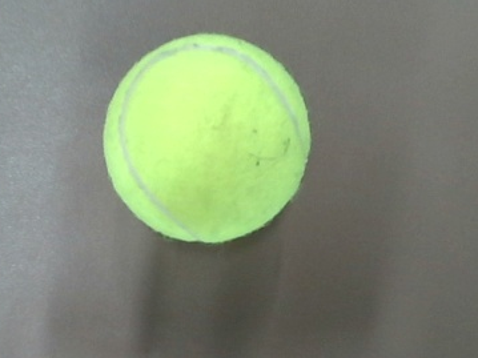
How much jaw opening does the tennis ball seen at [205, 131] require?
About 0.064 meters.

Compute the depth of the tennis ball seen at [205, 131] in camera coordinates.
About 0.149 meters.

